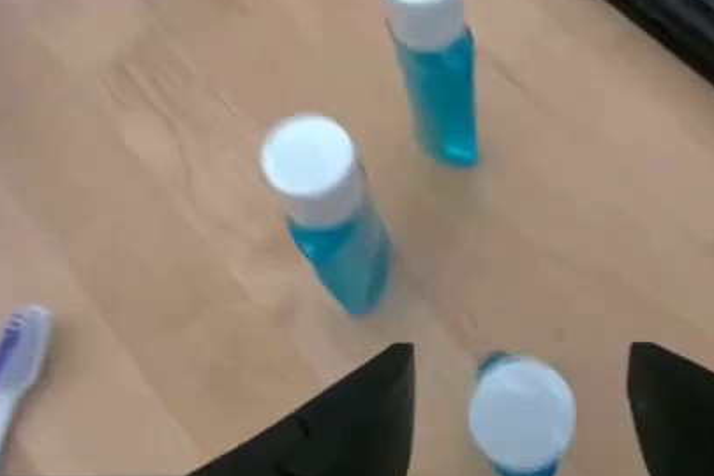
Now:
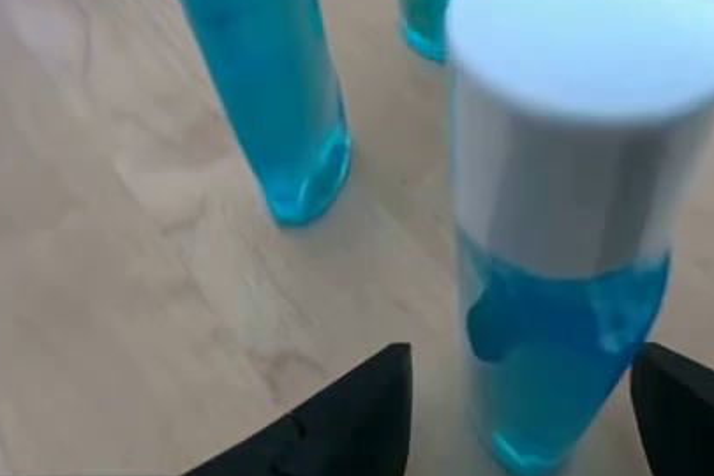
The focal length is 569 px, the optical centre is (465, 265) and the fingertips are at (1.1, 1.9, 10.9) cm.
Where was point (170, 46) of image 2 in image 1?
[244, 158]
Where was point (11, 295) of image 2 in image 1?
[187, 369]
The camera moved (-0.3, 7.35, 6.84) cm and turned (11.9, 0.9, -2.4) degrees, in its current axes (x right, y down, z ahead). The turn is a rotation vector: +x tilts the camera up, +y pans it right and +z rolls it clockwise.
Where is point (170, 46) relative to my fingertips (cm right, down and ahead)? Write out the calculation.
Same point in image 1: (244, 158)
Lens distortion: small
Corrected for the turn = (244, 158) rotated by (-11.9, -0.9, 2.4) degrees = (240, 268)
Disparity in y = 268 - 46 = 222 px
Pixels from centre = 268 - 265 = 3 px
Depth = (focal length * move down - pixels from centre * move ahead) / disparity = (569 * 7.35 - 3 * 6.84) / 222 = (4182.15 - 20.52) / 222 = 4161.63 / 222 = 18.7 cm
Right of the camera = (x - centre x) * depth / focal length = (170 - 465) * 18.7 / 569 = -9.7 cm
Down from the camera = (y - centre y) * depth / focal length = (46 - 265) * 18.7 / 569 = -7.2 cm
Offset = (right, down, depth) - fingertips = (-9.7, -7.2, 18.7) - (1.1, 1.9, 10.9) = (-10.8, -9.1, 7.8) cm
Would the fingertips close on that exact spot? no
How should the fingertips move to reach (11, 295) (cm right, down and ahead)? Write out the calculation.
Same point in image 1: (187, 369)
Lens distortion: small
Corrected for the turn = (187, 369) rotated by (-11.9, -0.9, 2.4) degrees = (151, 486)
Disparity in y = 486 - 295 = 191 px
Pixels from centre = 486 - 265 = 221 px
Depth = (focal length * move down - pixels from centre * move ahead) / disparity = (569 * 7.35 - 221 * 6.84) / 191 = (4182.15 - 1511.64) / 191 = 2670.51 / 191 = 14.0 cm
Right of the camera ≈ -11.4 cm
Down from the camera ≈ 0.7 cm
Offset = (right, down, depth) - fingertips = (-11.4, 0.7, 14.0) - (1.1, 1.9, 10.9) = (-12.5, -1.2, 3.1) cm
Would the fingertips close on that exact spot? no
